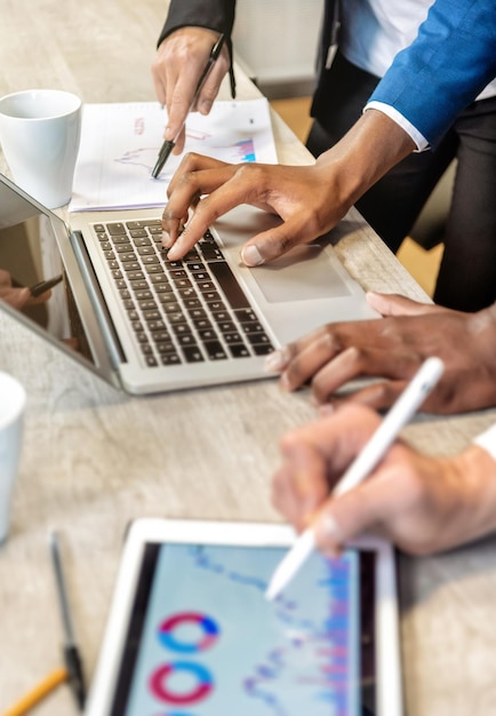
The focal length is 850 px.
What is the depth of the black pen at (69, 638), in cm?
50.1
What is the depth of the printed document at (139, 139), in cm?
118.4
